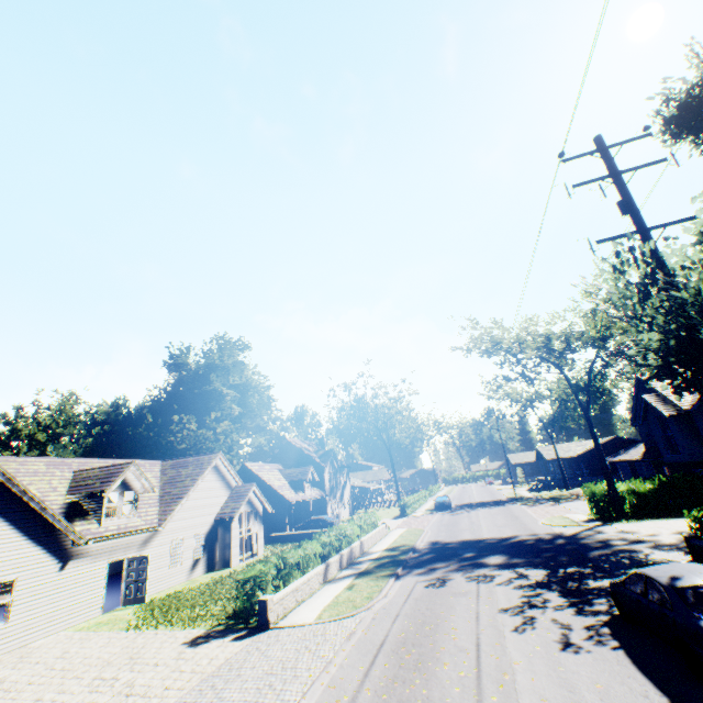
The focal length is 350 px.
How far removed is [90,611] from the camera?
16266 mm

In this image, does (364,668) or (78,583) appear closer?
(364,668)

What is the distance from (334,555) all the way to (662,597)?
16.2 m

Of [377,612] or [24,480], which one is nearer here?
[377,612]

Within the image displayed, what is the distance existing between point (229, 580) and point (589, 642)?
60.3 feet

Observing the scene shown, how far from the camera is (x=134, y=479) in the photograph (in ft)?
65.7

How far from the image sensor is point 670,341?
9492 millimetres

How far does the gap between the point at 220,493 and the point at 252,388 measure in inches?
2061

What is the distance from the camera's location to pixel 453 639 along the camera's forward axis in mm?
9992

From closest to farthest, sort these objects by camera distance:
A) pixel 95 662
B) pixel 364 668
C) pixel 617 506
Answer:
pixel 364 668, pixel 95 662, pixel 617 506

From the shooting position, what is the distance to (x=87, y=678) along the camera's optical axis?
1041 centimetres

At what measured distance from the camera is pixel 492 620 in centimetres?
1097

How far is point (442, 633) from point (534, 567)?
7.83m

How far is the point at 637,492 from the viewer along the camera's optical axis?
2495 cm

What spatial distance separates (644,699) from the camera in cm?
675

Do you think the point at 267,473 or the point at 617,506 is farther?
the point at 267,473

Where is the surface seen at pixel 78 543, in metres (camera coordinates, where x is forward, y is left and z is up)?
(16.02, 12.44, -8.73)

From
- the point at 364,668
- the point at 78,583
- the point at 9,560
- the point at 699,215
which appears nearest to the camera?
the point at 699,215

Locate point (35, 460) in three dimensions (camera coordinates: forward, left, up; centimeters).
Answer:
(1962, 1763, -610)

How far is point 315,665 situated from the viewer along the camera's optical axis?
373 inches

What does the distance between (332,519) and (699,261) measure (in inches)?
1439

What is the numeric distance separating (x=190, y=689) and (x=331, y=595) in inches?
277

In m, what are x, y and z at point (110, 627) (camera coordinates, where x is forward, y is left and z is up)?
(14.72, 10.10, -11.57)
